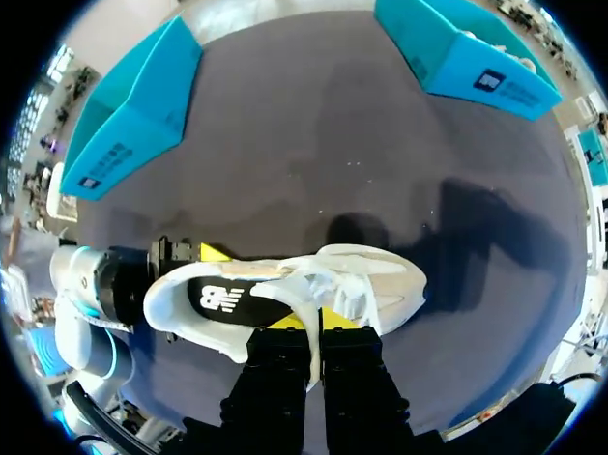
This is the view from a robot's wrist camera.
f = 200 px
the surface at <374, 233> to the surface at <382, 303> dist (cm): 9
greater camera distance (the surface at <272, 291>, the surface at <390, 279>): surface at <390, 279>
the surface at <374, 233> distance from viewpoint (cm): 23
distance camera to the surface at <454, 278> (cm): 21
3D dist the surface at <444, 104> to the surface at <370, 66> (cm): 14
camera-to-surface at <382, 303> distance (cm): 16
distance from camera to the surface at <370, 66> (cm): 24
